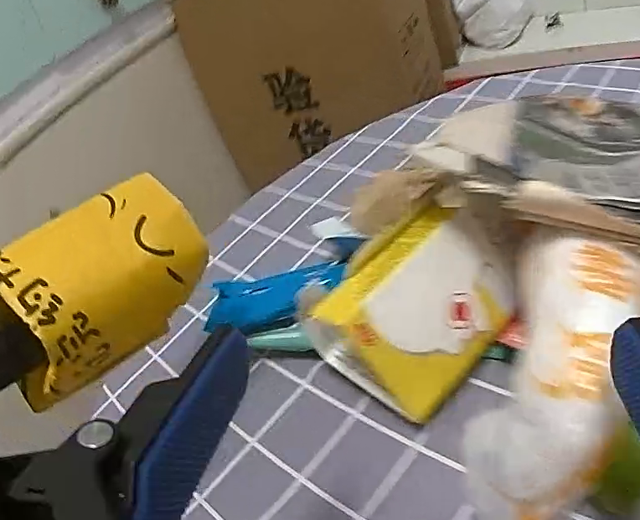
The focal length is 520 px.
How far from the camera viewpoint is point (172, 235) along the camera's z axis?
0.204m

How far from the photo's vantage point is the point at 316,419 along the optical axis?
0.226 m

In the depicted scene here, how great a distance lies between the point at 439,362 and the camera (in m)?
0.194

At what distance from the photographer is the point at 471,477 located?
0.148 metres

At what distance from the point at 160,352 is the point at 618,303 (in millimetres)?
252

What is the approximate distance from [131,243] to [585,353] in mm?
160

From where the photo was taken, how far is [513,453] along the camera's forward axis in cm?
12.6

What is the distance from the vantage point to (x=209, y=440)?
0.319 ft

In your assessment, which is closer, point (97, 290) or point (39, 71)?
point (97, 290)

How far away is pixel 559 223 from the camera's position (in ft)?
0.532

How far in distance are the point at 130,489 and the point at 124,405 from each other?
0.225 metres

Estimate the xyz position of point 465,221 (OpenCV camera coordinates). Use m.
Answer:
(0.058, -0.015, 0.202)

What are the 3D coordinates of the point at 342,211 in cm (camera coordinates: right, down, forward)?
(1.5, -3.2, 34.1)

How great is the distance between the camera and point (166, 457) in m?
0.081

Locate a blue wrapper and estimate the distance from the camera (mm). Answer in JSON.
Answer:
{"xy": [269, 300], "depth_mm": 280}

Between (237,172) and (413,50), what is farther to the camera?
(237,172)

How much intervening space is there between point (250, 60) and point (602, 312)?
97.4 centimetres
